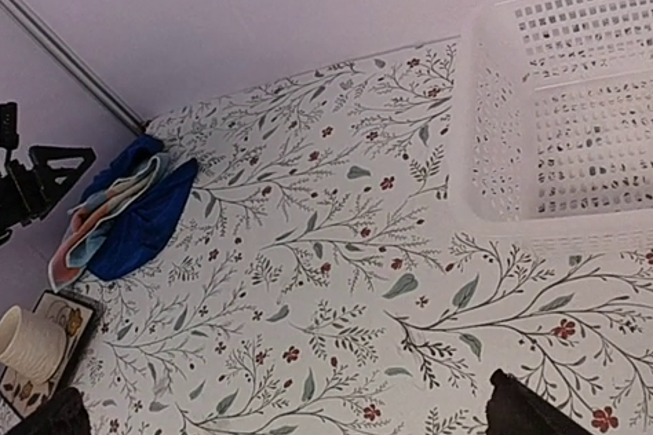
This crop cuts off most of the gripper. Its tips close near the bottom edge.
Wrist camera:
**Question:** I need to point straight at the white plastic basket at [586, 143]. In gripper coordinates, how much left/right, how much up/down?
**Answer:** Right: 27.3 cm, down: 4.1 cm.

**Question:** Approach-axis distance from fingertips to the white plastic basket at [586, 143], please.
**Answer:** 27.7 cm.

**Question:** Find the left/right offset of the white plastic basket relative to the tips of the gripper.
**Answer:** Right: 27.3 cm.

